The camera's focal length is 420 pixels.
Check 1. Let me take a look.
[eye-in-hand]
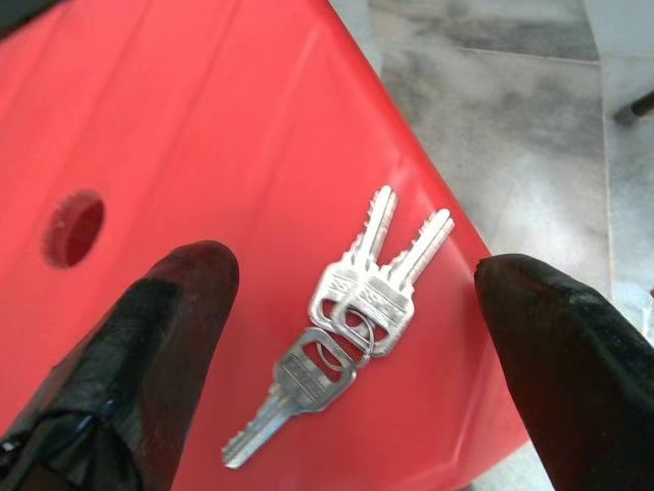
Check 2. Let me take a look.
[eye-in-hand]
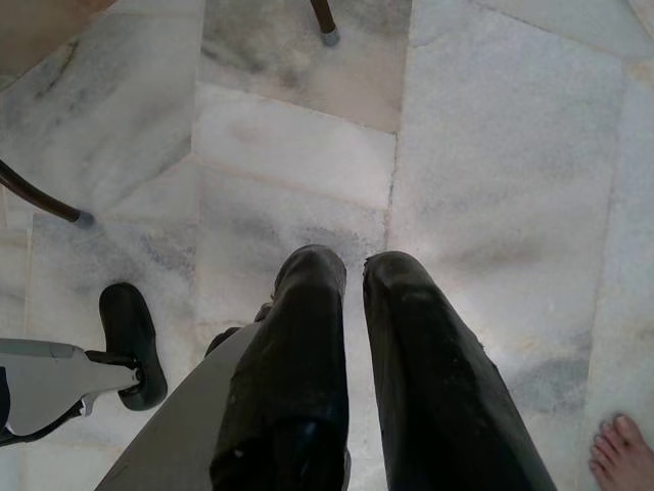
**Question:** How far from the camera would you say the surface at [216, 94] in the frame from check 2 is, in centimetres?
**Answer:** 63.0 cm

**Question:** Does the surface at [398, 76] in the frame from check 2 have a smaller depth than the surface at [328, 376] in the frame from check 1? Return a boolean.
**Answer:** False

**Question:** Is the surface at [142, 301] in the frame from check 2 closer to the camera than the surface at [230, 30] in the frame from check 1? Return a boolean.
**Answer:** False

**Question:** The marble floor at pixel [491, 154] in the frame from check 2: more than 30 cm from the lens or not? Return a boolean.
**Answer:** True

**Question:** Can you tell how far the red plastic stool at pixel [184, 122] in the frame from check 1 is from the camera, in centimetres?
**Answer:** 15.0 cm

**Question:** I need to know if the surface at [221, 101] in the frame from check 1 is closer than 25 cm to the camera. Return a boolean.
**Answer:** True

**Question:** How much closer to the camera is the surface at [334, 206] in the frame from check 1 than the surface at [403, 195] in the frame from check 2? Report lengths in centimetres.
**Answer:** 50.4 cm

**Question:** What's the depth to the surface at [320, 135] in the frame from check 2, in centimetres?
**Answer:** 62.7 cm

